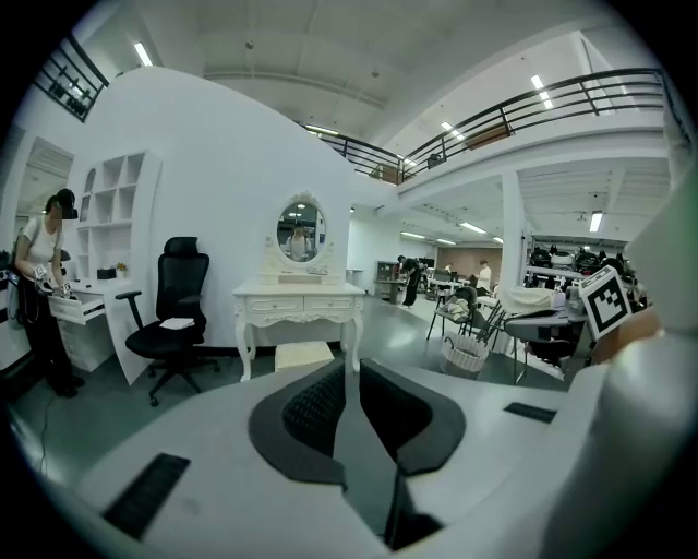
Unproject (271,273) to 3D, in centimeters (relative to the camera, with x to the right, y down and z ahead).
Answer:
(-68.6, -6.8, 128.2)

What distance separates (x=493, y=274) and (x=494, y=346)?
4162 millimetres

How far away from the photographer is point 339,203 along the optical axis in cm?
153.6

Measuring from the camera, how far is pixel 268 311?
41.23 inches

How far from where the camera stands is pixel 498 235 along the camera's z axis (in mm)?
4658

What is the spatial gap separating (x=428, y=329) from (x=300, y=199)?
2648 millimetres

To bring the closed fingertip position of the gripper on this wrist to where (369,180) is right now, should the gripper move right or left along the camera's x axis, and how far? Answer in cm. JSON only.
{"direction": "right", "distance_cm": 32.6}

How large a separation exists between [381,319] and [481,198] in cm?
333.7

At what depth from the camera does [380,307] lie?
3.820 metres

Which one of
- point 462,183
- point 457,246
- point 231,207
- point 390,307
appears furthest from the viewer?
point 457,246

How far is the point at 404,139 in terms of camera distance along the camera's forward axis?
3328 millimetres

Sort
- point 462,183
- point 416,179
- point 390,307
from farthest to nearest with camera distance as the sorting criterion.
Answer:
point 390,307 > point 416,179 > point 462,183

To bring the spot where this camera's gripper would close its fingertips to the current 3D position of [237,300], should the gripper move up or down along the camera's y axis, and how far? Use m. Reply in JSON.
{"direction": "down", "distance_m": 0.074}

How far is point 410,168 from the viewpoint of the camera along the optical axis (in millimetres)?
3458

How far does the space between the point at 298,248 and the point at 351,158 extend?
290.9 centimetres

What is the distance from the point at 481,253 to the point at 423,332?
4.817 metres

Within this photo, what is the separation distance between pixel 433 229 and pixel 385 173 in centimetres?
290.6

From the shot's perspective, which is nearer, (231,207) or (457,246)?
(231,207)

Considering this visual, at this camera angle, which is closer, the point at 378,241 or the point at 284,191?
the point at 284,191

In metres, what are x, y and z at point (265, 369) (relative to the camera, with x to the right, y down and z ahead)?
(-0.787, 0.785, 1.267)

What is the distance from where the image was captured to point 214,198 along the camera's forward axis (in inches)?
42.50

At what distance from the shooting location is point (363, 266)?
15.868 feet

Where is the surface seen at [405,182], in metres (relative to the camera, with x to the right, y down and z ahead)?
(1.147, -2.210, 3.272)

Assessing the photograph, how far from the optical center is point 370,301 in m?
4.251

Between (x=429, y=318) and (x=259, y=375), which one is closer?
(x=259, y=375)

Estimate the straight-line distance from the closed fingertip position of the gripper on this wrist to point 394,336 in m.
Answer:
2.327

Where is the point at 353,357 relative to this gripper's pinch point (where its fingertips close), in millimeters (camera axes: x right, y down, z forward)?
(-7, 627, 1290)
